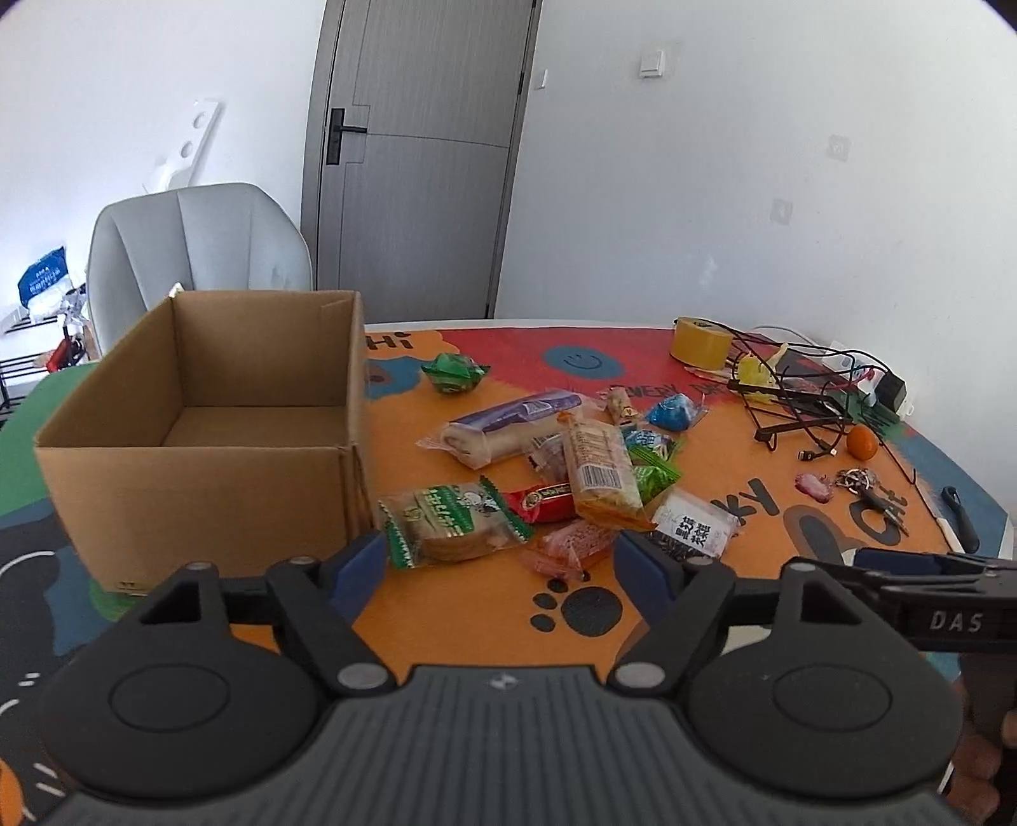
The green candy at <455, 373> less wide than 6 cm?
Yes.
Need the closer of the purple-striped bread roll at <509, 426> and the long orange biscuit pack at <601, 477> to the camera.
The long orange biscuit pack.
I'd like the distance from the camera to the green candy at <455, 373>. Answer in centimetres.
38.8 cm.
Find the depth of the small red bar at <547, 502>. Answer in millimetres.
277 mm.
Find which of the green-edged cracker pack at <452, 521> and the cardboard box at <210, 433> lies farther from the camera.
The cardboard box.
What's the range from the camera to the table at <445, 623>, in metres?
0.215 m.
